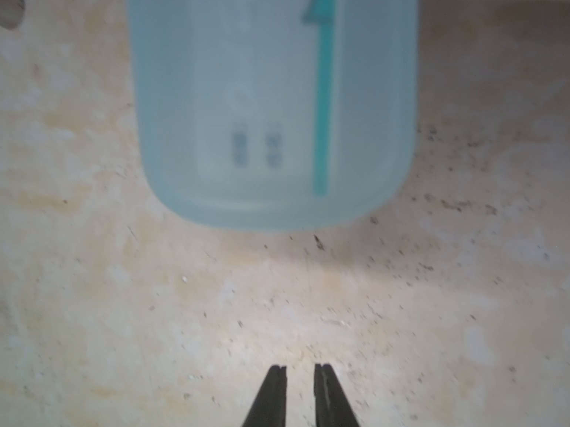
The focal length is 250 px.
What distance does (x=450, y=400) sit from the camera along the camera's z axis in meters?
0.14

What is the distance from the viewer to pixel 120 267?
173 mm

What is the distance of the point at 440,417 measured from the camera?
0.14 m

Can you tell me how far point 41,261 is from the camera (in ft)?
0.61

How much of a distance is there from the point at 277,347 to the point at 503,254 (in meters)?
0.14

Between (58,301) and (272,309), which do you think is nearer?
(272,309)

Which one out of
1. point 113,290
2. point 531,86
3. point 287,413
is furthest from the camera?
point 113,290

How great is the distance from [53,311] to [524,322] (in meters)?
0.30

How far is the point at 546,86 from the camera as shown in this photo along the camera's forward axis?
11.6 cm

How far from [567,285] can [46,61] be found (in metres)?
0.33

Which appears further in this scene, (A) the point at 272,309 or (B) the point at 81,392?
(B) the point at 81,392

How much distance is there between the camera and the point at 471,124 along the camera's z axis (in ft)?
0.41

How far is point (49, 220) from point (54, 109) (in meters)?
0.07

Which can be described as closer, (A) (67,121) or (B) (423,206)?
(B) (423,206)

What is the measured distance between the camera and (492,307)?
0.13 meters

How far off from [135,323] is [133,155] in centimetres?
10.5

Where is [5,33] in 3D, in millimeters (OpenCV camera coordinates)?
(-179, -108, 177)

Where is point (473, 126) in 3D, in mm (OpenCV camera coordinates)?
(98, -42, 124)

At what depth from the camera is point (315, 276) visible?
0.481 feet

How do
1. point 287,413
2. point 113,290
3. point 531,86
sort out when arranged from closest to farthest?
point 531,86
point 287,413
point 113,290

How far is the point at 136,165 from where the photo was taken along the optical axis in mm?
166

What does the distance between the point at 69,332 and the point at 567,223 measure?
31.6cm

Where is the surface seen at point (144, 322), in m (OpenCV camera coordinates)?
(-0.095, 0.069, 0.172)
